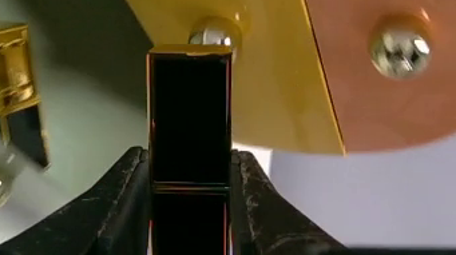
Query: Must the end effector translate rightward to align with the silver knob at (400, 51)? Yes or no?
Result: Yes
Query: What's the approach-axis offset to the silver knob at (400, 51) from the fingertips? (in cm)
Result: Approximately 5 cm
